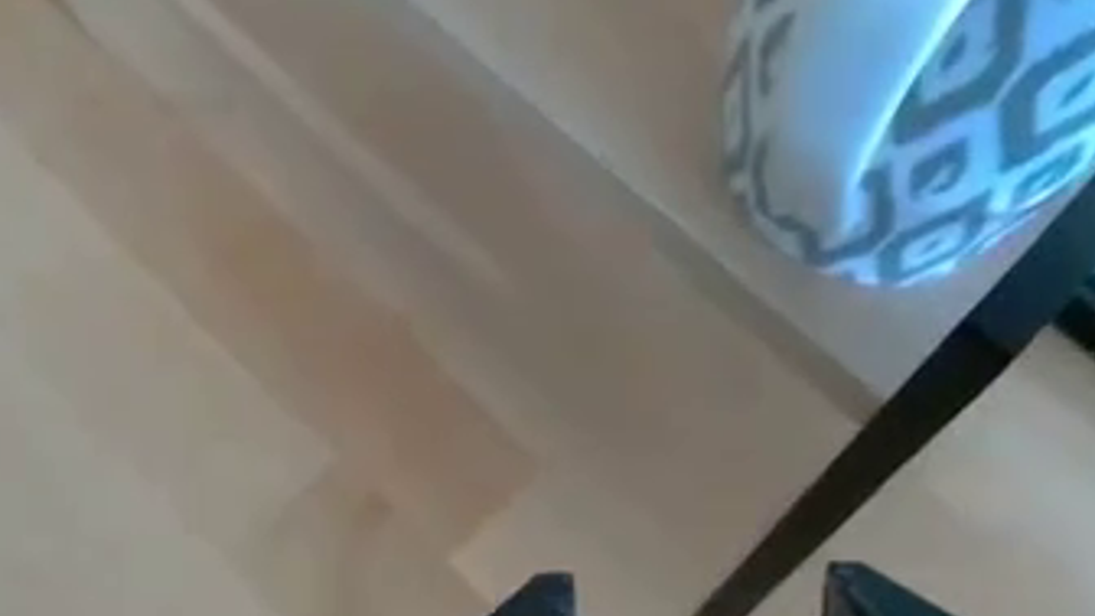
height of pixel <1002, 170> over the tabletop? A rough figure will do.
192 millimetres
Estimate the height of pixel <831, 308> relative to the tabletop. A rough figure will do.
148 millimetres
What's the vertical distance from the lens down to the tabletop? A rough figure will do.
312 millimetres
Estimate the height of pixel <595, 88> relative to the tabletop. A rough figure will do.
147 millimetres
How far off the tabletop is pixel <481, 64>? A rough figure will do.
145 millimetres
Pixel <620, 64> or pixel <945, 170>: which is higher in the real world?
Pixel <945, 170>
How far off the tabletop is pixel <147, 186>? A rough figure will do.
0 millimetres
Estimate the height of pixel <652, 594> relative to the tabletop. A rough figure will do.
0 millimetres
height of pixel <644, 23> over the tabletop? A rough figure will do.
148 millimetres
